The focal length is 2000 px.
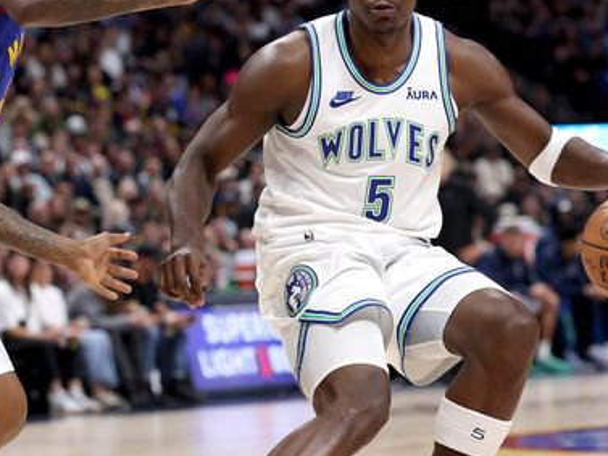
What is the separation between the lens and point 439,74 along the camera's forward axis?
228 inches

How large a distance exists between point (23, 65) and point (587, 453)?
12.0m

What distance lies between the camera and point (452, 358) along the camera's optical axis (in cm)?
568

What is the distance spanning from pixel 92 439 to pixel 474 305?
27.1ft

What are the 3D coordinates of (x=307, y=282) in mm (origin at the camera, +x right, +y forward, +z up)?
(9, 5524, -151)

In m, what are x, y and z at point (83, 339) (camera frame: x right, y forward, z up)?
(-1.86, 16.74, -0.94)

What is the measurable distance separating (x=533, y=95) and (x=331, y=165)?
74.2ft

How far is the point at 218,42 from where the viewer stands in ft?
82.4

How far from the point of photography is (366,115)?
5682 millimetres

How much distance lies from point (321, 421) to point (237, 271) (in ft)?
45.5

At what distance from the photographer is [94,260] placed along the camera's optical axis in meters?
5.21

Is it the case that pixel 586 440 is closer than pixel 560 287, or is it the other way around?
pixel 586 440

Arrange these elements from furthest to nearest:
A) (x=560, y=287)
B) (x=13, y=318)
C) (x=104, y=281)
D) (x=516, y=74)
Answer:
(x=516, y=74) → (x=560, y=287) → (x=13, y=318) → (x=104, y=281)

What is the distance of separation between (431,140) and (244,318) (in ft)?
41.1

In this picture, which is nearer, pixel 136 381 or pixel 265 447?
pixel 265 447

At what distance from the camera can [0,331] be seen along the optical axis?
52.5ft

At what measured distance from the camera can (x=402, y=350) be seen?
5.63 m

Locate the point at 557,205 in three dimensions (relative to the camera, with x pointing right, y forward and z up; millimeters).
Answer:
(2795, 22332, 248)

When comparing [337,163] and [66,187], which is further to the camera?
[66,187]

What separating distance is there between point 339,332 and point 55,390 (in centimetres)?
1131

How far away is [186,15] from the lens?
25.7m

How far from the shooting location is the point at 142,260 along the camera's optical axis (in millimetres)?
17289

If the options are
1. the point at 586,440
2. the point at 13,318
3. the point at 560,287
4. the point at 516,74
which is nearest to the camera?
the point at 586,440
